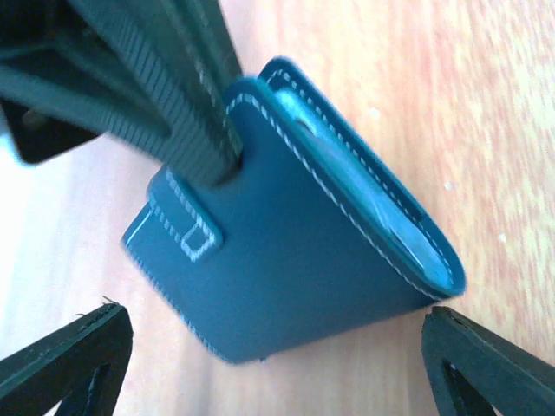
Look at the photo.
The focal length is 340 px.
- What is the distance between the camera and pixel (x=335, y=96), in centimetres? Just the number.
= 15.6
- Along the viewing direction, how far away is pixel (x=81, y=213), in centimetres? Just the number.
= 32.3
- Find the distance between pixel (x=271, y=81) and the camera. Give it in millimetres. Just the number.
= 84
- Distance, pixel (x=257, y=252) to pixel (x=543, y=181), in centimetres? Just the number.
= 8.8
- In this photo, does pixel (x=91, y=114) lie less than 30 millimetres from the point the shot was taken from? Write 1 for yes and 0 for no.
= 0
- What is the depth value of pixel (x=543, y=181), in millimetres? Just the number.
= 101
